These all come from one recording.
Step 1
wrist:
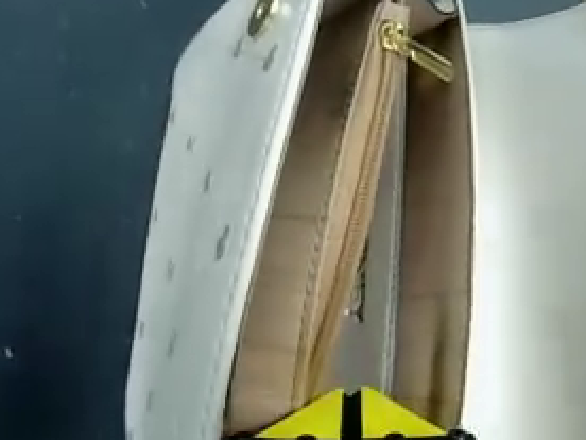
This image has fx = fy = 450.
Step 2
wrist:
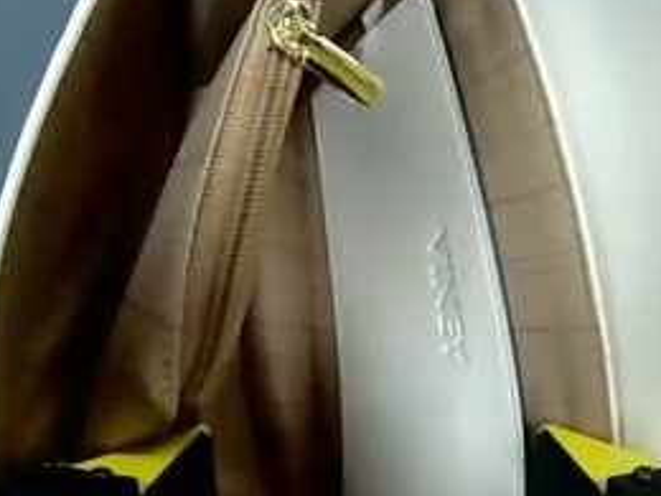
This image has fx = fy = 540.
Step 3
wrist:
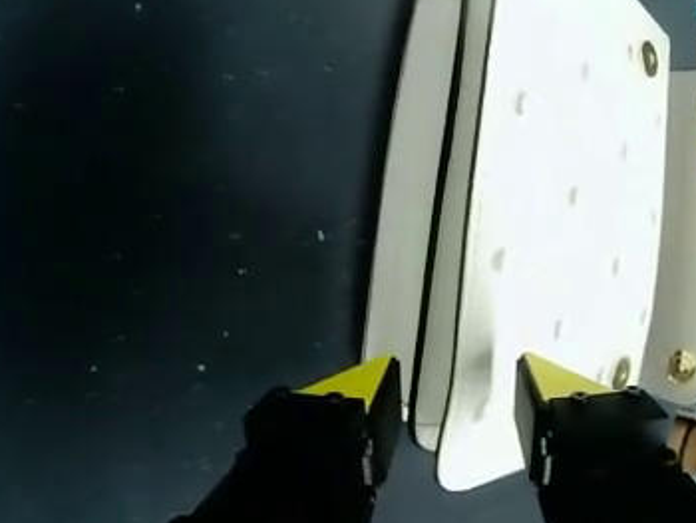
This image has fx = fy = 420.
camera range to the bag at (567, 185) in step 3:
5.0 in.
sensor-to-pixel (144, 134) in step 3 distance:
4.5 in.
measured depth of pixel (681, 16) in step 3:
12.7 in.
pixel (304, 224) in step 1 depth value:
3.9 in.
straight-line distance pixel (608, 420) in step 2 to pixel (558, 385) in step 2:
0.6 in.
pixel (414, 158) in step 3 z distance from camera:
6.2 in.
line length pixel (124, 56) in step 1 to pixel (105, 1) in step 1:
1.5 in.
